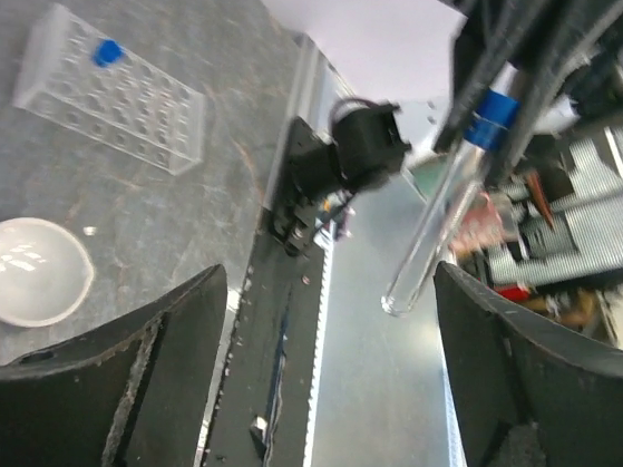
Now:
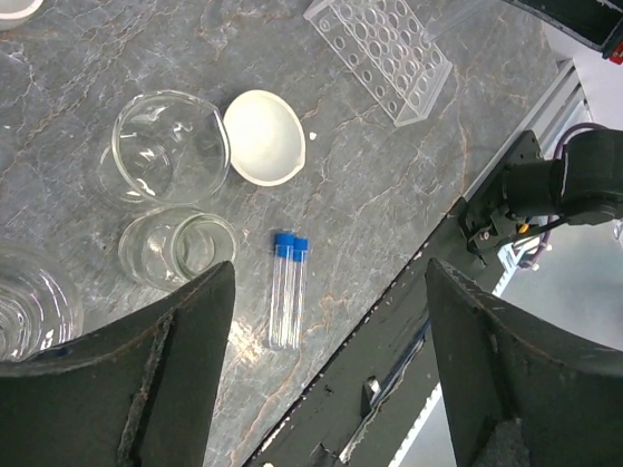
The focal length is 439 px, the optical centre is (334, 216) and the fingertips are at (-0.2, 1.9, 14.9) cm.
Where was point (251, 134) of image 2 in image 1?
[15, 276]
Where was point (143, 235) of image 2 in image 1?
out of view
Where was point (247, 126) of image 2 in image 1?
[6, 268]
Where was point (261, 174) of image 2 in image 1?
[50, 311]
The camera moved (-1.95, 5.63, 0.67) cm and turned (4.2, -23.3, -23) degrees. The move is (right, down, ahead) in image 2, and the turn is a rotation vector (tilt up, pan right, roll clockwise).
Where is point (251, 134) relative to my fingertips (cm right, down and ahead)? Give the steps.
Same point in image 1: (15, 276)
Lens distortion: small
Corrected for the turn = (15, 276) rotated by (-4.2, 23.3, 23) degrees = (227, 219)
Shift in y = 219 - 134 = 85 px
Pixels from centre = 219 - 216 = 3 px
Depth = (focal length · move down - pixels from centre · move ahead) / shift = (439 · 5.63 - 3 · 0.67) / 85 = (2471.57 - 2.01) / 85 = 2469.56 / 85 = 29.1 cm
Right of the camera = (x - centre x) · depth / focal length = (251 - 334) · 29.1 / 439 = -5.5 cm
Down from the camera = (y - centre y) · depth / focal length = (134 - 216) · 29.1 / 439 = -5.4 cm
Offset = (right, down, depth) - fingertips = (-5.5, -5.4, 29.1) - (-0.2, 1.9, 14.9) = (-5.3, -7.3, 14.2) cm
Between the fingers? no
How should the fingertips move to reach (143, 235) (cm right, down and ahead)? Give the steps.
Same point in image 1: out of view, so can't triangulate
Depth by eye ≈ 24.7 cm
Right of the camera ≈ -10.9 cm
Down from the camera ≈ 1.1 cm
Offset = (right, down, depth) - fingertips = (-10.9, 1.1, 24.7) - (-0.2, 1.9, 14.9) = (-10.7, -0.8, 9.8) cm
Between the fingers? no
